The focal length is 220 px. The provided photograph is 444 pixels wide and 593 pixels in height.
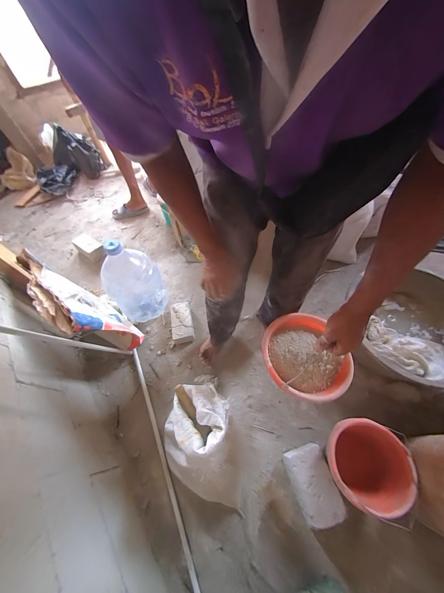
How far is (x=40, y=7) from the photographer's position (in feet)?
0.534

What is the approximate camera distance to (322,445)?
0.799 m

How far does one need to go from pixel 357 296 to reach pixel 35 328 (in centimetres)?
110.6

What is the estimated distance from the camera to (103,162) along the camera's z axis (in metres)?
1.702

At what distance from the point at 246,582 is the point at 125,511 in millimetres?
396

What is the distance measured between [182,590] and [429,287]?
1.367 meters

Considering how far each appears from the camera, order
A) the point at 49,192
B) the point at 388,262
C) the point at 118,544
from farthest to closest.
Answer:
the point at 49,192, the point at 118,544, the point at 388,262

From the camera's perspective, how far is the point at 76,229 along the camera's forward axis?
1.466 m

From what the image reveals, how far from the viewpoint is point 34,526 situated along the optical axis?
41.5 centimetres

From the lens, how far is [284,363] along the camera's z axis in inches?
23.90

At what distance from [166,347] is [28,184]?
5.569ft

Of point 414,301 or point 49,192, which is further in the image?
point 49,192

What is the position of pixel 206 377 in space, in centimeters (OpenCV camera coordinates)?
(-6.5, 34.3, 93.6)

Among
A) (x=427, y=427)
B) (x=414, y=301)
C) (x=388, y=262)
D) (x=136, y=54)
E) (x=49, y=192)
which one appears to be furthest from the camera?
(x=49, y=192)

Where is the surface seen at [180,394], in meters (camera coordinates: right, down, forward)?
(-0.153, 0.356, 0.805)

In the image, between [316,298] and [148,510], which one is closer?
[148,510]

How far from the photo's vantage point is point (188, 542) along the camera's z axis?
0.670 metres

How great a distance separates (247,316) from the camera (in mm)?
1105

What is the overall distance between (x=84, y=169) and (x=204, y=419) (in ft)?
6.183

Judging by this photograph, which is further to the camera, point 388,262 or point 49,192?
point 49,192

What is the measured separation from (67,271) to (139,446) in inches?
40.29

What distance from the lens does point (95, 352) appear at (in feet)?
3.382

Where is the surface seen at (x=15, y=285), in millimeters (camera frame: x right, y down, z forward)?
(-819, -43, 878)
